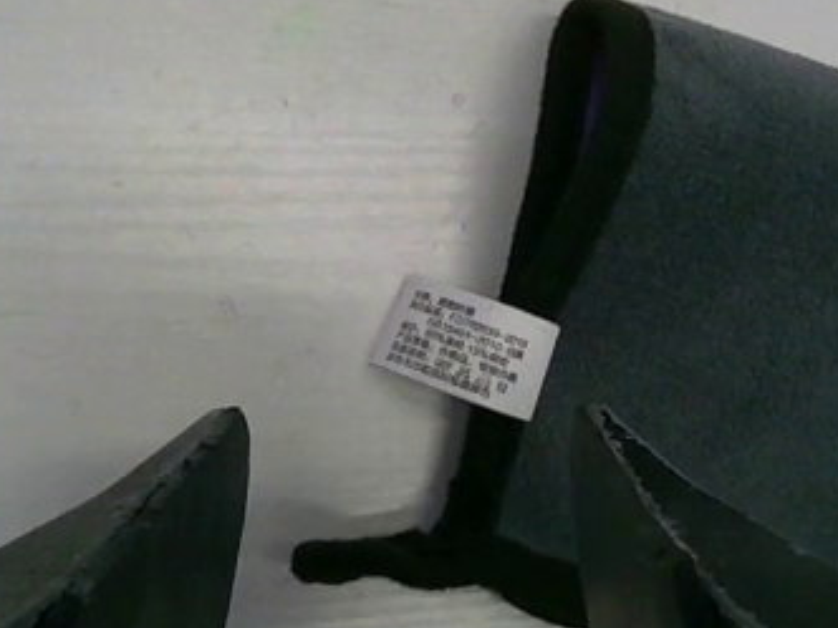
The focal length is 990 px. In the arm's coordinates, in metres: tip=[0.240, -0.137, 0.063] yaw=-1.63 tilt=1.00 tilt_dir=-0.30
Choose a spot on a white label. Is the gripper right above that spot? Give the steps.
White label: at (453, 341)
Going straight down, the gripper lands at: (325, 411)
Gap right in the image ≈ 0.024 m
Gap up in the image ≈ 0.013 m
Image right, in the arm's axes = (cos(yaw), sin(yaw)) = (cos(-1.63), sin(-1.63)) = (-0.059, -0.998)
Image up, in the arm's axes = (-sin(yaw), cos(yaw)) = (0.998, -0.059)
Move = gap right × image right + gap up × image up = 0.024 × (-0.059, -0.998) + 0.013 × (0.998, -0.059) = (0.012, -0.025) m
Target = tip + move = (0.240, -0.137) + (0.012, -0.025) = (0.252, -0.162) m
Length of the move = √(0.012² + (-0.025)²) = 0.028 m
Lined up (within 0.02 m)? 0.028 ≥ 0.02, so no
